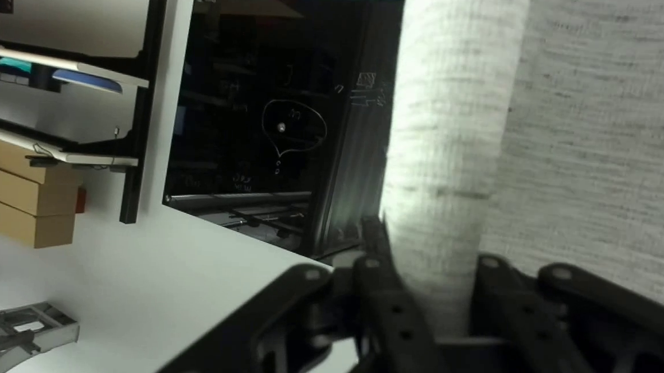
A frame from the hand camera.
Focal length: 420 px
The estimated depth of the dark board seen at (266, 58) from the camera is 156.0 cm.
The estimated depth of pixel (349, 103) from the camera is 143.6 cm.
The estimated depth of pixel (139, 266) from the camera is 181.0 cm.
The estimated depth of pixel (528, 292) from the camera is 10.6 cm.
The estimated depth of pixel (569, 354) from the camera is 8.2 cm.
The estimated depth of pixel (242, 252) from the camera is 161.6 cm.
